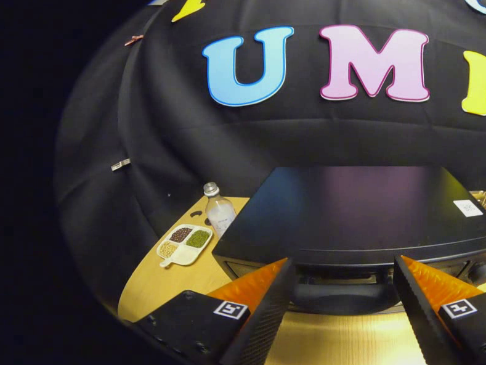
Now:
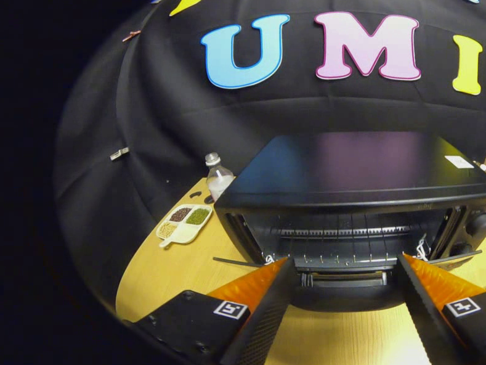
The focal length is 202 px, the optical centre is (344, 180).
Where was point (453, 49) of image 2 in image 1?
[463, 66]
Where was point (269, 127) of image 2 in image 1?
[272, 148]
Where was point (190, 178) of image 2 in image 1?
[190, 196]
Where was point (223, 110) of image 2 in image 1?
[224, 128]
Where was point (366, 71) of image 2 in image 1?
[372, 91]
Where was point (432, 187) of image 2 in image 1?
[438, 244]
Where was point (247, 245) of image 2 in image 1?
hidden
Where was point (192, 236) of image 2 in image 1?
[192, 259]
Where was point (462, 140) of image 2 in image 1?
[469, 164]
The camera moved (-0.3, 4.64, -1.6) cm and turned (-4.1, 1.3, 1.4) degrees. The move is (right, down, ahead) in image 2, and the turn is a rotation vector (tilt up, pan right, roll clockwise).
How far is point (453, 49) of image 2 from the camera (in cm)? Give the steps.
In image 1: (463, 66)
Lens distortion: too large to triangulate
Depth ≈ 51.3 cm
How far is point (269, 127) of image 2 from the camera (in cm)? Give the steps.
In image 1: (272, 148)
Lens distortion: too large to triangulate
Depth ≈ 63.9 cm
